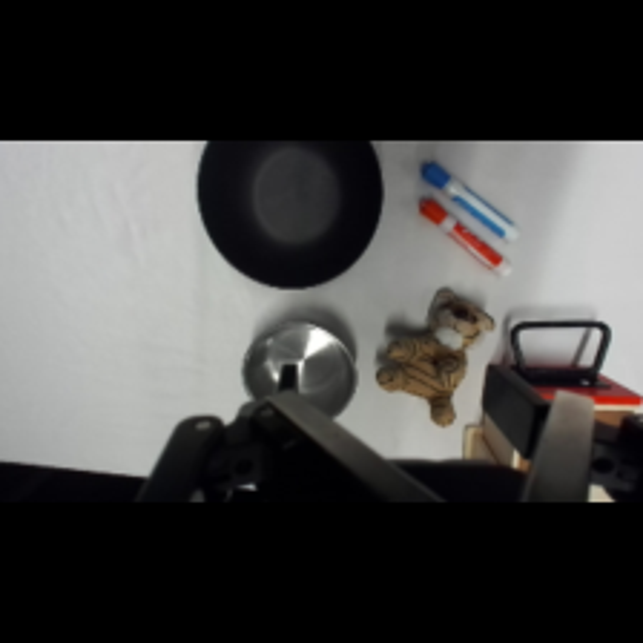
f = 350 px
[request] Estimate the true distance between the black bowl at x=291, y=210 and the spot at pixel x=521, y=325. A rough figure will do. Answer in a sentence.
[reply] I'd say 29 cm.
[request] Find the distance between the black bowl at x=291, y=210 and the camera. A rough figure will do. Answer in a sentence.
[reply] I'd say 39 cm.
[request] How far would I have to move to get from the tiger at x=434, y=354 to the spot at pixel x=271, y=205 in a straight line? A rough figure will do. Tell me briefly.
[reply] roughly 25 cm
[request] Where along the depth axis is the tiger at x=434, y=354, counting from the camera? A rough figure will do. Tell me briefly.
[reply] Roughly 39 cm.
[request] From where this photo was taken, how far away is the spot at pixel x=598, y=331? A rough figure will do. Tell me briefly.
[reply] Around 41 cm.
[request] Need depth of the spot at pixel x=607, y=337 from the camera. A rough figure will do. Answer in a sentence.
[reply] I'd say 38 cm.
